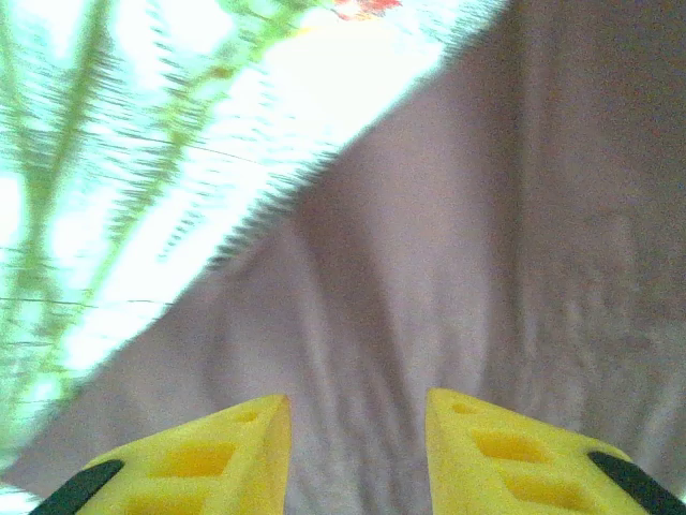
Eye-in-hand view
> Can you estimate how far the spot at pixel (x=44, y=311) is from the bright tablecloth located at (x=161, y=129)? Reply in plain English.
The 3D distance between the bright tablecloth located at (x=161, y=129) and the spot at pixel (x=44, y=311) comes to 78 millimeters.
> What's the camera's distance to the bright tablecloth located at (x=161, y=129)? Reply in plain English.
The range from the camera to the bright tablecloth located at (x=161, y=129) is 153 millimeters.
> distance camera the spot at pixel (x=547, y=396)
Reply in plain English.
From the lens, the spot at pixel (x=547, y=396) is about 299 millimeters away.
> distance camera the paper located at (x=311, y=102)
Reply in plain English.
The paper located at (x=311, y=102) sits 176 millimeters from the camera.
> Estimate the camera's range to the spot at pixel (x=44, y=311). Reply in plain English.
Relative to the camera, the spot at pixel (x=44, y=311) sits at a depth of 149 millimeters.
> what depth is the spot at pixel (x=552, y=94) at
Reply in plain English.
Seen from the camera, the spot at pixel (x=552, y=94) lies at a depth of 236 millimeters.
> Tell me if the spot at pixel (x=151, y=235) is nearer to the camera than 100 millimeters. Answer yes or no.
No
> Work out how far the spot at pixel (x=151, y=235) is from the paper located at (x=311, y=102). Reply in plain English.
The paper located at (x=311, y=102) lies at a distance from the spot at pixel (x=151, y=235) of about 84 millimeters.
